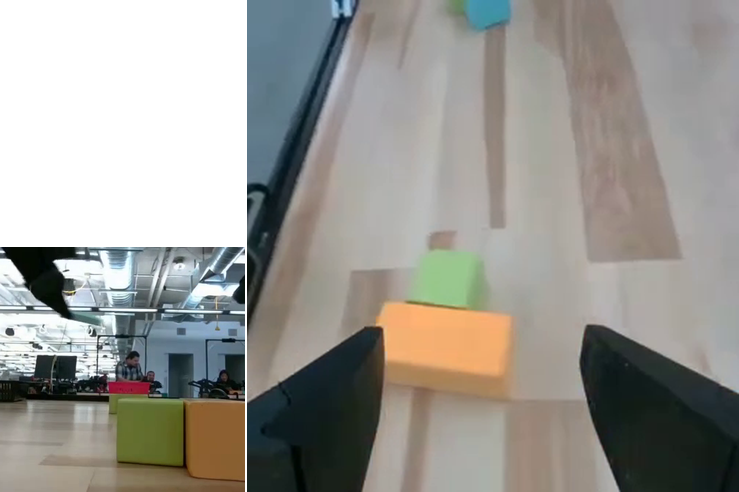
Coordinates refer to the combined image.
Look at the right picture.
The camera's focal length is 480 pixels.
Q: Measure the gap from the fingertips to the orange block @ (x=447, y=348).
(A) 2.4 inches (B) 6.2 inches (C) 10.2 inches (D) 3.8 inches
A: (D) 3.8 inches
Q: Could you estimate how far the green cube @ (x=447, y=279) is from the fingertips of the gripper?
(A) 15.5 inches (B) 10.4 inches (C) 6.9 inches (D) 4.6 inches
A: (D) 4.6 inches
